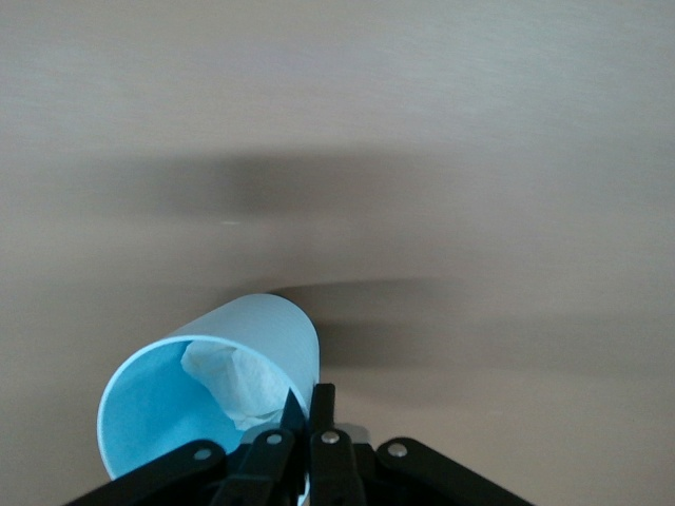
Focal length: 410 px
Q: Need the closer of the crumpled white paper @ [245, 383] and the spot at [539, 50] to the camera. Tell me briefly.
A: The spot at [539, 50] is in front.
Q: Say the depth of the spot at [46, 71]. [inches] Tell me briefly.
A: The depth is 7.7 in.
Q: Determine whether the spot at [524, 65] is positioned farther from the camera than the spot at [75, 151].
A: No
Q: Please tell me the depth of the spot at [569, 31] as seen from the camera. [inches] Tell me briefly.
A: Looks like 6.6 in.
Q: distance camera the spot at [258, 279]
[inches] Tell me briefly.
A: About 8.5 in from the camera.
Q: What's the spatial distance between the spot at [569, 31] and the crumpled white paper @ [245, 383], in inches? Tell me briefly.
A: About 8.4 in.
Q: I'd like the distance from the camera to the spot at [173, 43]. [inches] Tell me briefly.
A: That's 7.3 in.
